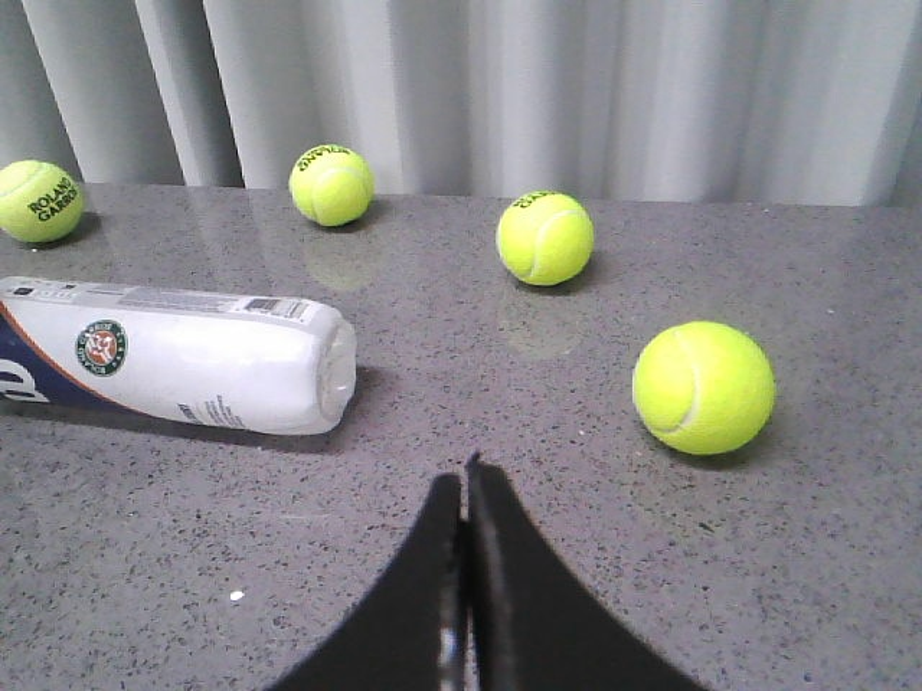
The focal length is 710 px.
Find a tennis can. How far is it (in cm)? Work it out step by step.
Position in the image: (188, 357)
Edges: (171, 420), (181, 289)
Span in pixels = √((181 - 171)² + (420 - 289)²) = 131 px
Actual span ≈ 7.1 cm
Depth = focal length · actual span / span in pixels = 710 · 7.1 / 131 = 38.5 cm
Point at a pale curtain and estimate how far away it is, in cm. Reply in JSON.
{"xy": [576, 87], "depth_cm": 61.3}
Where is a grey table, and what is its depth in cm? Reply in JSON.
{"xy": [807, 576], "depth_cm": 30.6}
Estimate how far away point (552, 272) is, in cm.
48.6
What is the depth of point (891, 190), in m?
0.61
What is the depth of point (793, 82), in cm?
58.9
